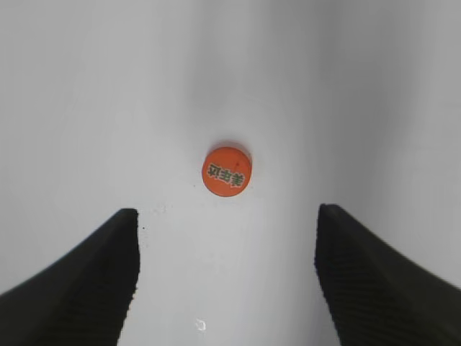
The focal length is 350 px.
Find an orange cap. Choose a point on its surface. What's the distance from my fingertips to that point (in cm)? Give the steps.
Where the fingertips would meet: at (228, 233), depth ≈ 12.1 cm
Orange cap: at (226, 171), depth ≈ 20.0 cm
Forward = object depth − fingertip depth = 20.0 − 12.1 = 7.9 cm
Right of the fingertips ≈ -0.2 cm
Down from the fingertips ≈ -1.9 cm
Total distance = √(forward² + right² + down²) = √(7.9² + (-0.2)² + (-1.9)²) = 8.1 cm
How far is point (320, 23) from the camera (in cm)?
19.0
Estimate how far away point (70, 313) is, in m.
0.07
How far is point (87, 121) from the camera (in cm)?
21.3
